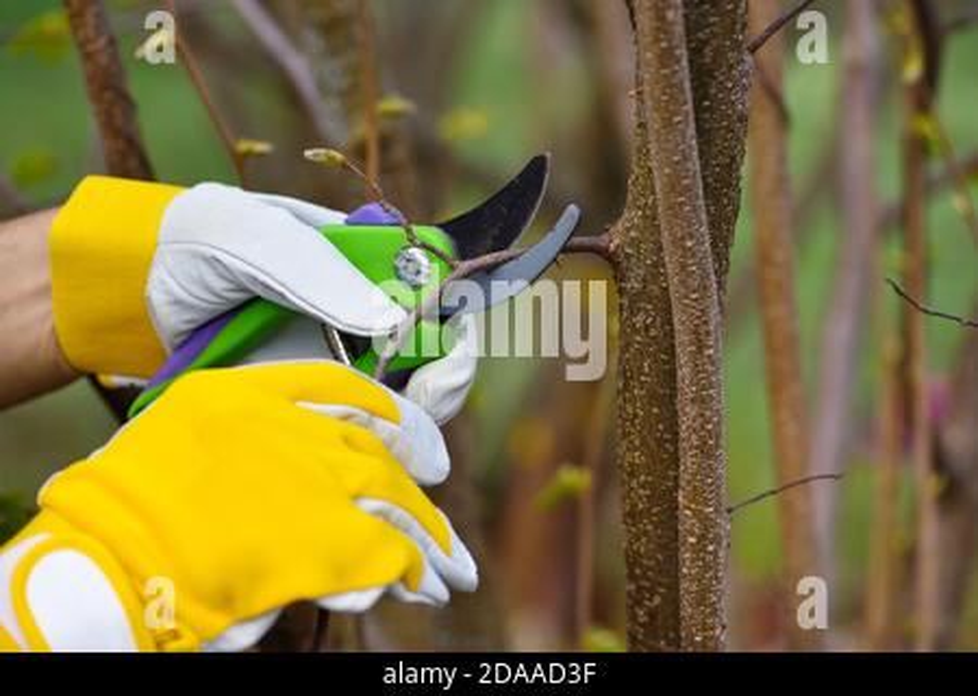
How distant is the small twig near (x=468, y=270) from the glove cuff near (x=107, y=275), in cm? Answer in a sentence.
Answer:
The straight-line distance between the glove cuff near (x=107, y=275) and the small twig near (x=468, y=270) is 17.3 cm.
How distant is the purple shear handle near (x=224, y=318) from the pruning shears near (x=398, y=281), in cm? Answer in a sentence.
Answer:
The straight-line distance between the pruning shears near (x=398, y=281) and the purple shear handle near (x=224, y=318) is 7.7 cm.
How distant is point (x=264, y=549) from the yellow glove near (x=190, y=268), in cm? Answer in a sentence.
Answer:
The straight-line distance between the yellow glove near (x=190, y=268) and point (x=264, y=549) is 15.8 cm.
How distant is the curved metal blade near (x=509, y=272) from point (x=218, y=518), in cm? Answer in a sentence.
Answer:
The straight-line distance between point (x=218, y=518) and the curved metal blade near (x=509, y=272) is 16.7 cm.
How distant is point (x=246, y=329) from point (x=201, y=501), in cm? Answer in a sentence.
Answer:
The straight-line distance between point (x=201, y=501) and point (x=246, y=329) is 12.2 cm.
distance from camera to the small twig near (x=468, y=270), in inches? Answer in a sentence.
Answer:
The distance from the camera to the small twig near (x=468, y=270) is 36.9 in.
